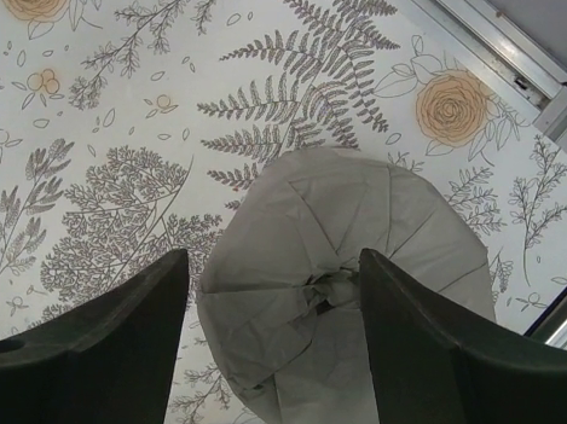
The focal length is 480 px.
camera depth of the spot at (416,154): 267 mm.
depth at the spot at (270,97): 261 mm.
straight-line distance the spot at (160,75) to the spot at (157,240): 93 mm.
